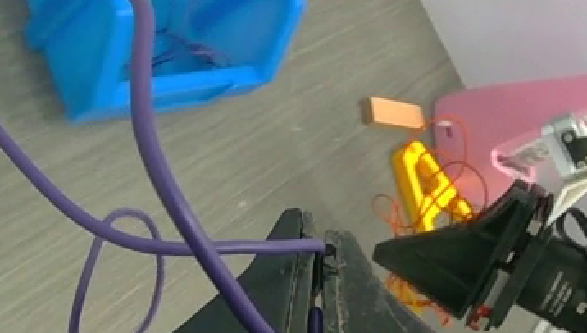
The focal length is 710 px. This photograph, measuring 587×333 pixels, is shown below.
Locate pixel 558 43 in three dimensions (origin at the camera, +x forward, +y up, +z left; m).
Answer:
(0.787, 0.140, -0.302)

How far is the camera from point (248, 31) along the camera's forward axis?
20.59 inches

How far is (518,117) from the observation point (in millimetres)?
680

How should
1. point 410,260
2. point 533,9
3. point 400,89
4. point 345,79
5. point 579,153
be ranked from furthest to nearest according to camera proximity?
point 533,9 → point 400,89 → point 345,79 → point 410,260 → point 579,153

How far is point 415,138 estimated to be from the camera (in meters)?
0.72

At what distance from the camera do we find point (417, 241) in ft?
1.69

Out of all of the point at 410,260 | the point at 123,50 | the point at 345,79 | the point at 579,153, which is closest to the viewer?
the point at 123,50

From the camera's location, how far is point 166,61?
54.0 centimetres

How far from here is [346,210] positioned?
0.63 meters

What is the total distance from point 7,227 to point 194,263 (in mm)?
131

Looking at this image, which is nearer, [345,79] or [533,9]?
[345,79]

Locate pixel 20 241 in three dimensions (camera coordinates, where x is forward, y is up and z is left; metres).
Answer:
(0.435, -0.045, 0.163)

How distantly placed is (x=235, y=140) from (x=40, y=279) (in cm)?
19.1

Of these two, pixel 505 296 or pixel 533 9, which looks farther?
pixel 533 9

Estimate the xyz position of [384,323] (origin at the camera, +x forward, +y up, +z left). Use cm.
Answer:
(8.8, -1.9, -1.1)

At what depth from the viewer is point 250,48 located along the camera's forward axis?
0.53 m

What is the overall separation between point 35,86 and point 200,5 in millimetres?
145

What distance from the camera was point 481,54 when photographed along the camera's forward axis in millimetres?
823

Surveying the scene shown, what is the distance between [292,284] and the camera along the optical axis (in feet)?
0.34

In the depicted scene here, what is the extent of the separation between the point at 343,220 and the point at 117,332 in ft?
0.77

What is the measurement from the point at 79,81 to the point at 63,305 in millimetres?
137

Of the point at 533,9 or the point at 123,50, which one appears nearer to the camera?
the point at 123,50

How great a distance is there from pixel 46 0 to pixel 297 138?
0.803 feet
